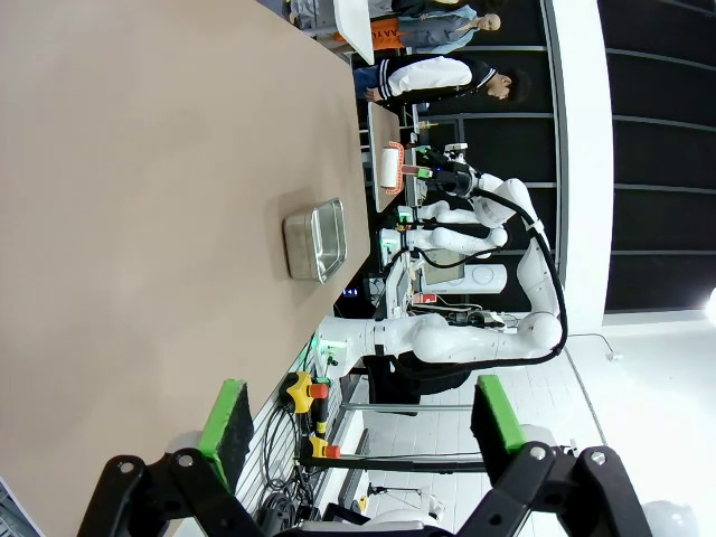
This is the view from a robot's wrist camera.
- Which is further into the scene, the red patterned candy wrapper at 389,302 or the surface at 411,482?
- I'd need a view that shows the red patterned candy wrapper, and this one doesn't.
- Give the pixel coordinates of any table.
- 147,201
